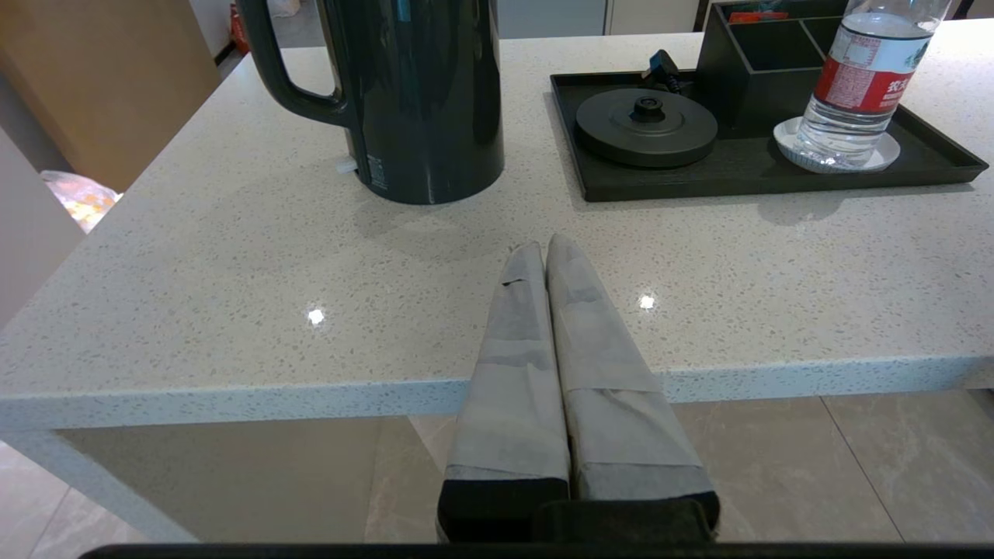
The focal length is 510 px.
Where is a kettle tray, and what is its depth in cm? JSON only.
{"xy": [745, 182], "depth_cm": 43.8}
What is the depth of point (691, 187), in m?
0.44
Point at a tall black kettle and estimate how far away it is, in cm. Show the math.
Pixel: (423, 93)
Endpoints: (277, 102), (501, 102)
Size in the image = 501 - 277 = 224 px
True size ≈ 17.8 cm
Depth = focal length × true size / size in the image = 510 × 17.8 / 224 = 40.5 cm
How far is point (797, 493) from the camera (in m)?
1.10
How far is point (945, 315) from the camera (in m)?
0.34
